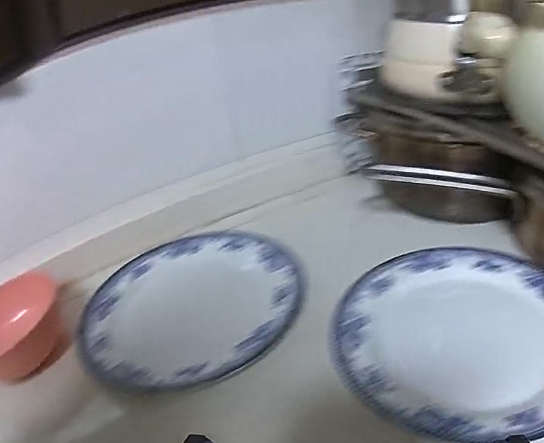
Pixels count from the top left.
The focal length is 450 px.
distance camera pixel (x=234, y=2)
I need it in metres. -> Approximately 0.504 metres.
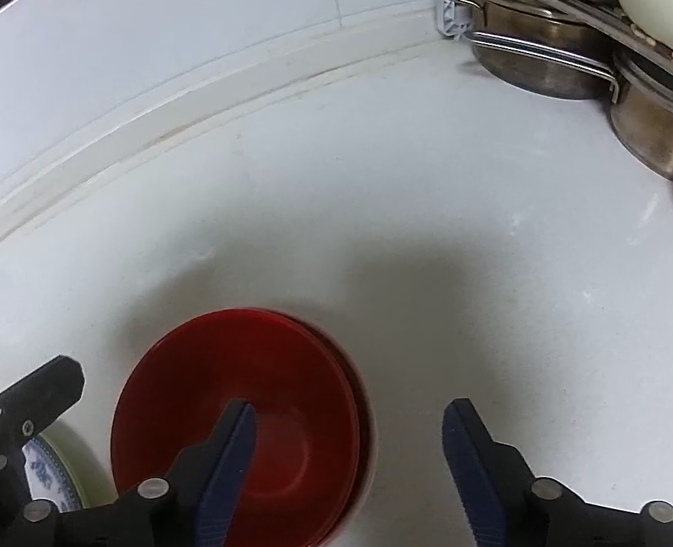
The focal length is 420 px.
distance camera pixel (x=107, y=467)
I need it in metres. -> Approximately 0.237 metres.
